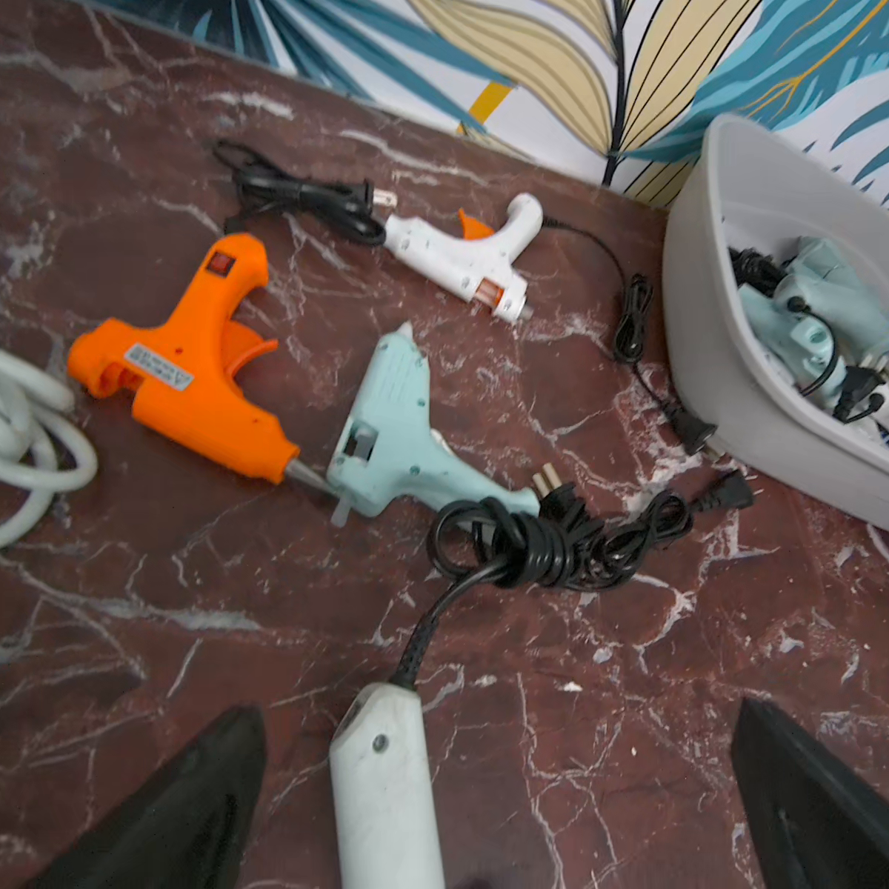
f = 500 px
The approach-axis offset between the TCP and the pale blue gun at (403,431) is 17.5 centimetres.
In the left-right direction, the pale blue gun at (403,431) is displaced from the claw by 5.1 centimetres left.
